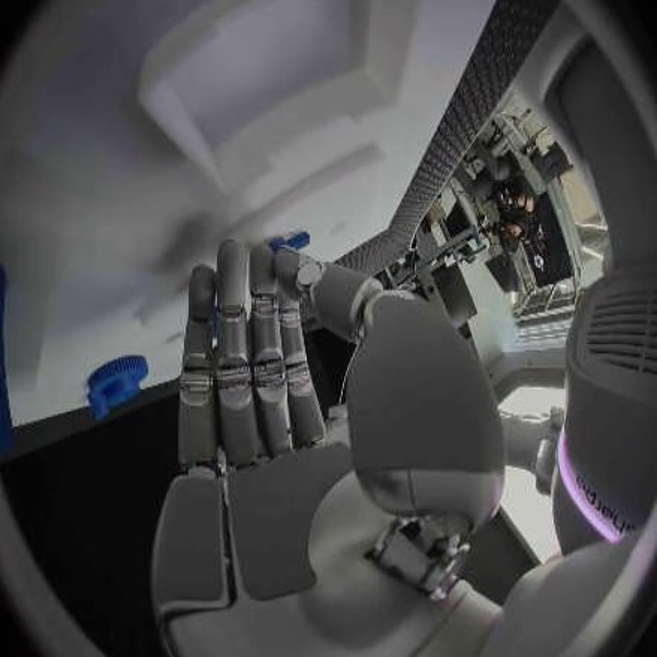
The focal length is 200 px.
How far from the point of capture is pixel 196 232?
80 millimetres

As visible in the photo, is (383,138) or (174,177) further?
(383,138)

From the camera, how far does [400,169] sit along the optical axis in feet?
0.432

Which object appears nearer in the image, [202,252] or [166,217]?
[166,217]

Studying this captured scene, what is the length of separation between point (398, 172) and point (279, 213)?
98 millimetres

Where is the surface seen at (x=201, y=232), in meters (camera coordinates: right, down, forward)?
(-0.062, -0.037, 0.083)

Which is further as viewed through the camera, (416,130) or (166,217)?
(416,130)

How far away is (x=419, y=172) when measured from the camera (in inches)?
6.48

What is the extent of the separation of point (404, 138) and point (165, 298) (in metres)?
0.169

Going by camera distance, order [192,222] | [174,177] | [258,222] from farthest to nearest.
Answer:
[258,222], [192,222], [174,177]

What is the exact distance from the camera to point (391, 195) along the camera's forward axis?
16.7 centimetres

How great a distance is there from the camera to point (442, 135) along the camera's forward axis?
0.120 m

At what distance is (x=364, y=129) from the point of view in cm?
7.9

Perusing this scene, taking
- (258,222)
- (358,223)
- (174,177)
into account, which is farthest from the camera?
(358,223)

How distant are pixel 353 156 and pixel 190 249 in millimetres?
95

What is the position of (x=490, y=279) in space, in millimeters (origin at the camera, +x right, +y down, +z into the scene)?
(2885, -707, 2885)

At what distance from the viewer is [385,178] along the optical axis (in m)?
0.134

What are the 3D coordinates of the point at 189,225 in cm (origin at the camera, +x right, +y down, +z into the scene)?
(-6.2, -3.7, 7.3)

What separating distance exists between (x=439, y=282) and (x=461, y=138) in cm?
130.0

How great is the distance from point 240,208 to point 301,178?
0.109 ft

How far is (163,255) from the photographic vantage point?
0.075m

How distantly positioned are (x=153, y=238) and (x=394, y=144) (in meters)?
0.134

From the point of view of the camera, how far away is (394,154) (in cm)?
11.0
